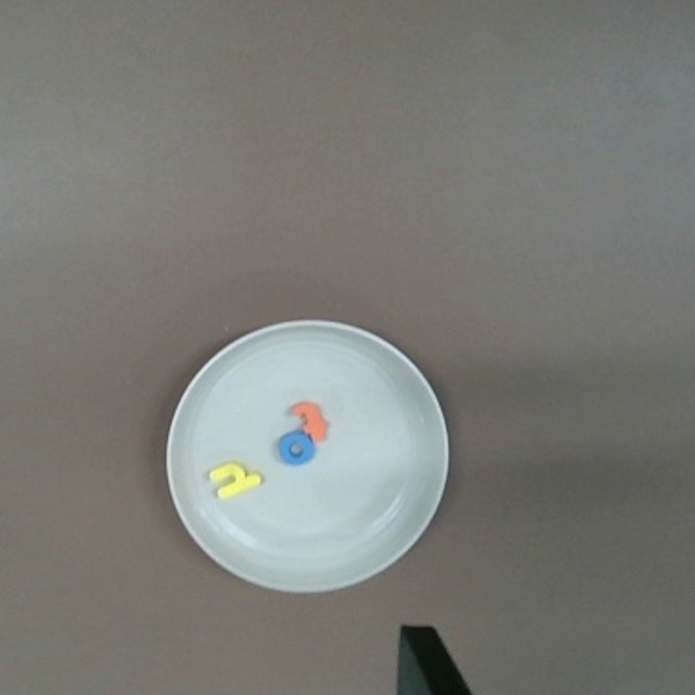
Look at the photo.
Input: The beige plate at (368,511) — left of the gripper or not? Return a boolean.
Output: false
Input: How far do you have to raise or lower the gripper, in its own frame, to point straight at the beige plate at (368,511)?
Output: down by 0.077 m
